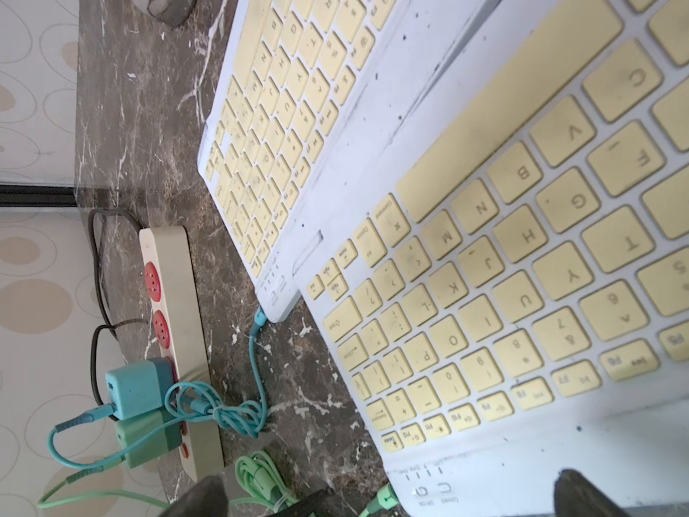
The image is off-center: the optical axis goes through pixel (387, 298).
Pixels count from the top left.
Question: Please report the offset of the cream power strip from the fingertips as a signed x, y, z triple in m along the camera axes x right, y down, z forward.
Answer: (-0.211, -0.070, 0.222)

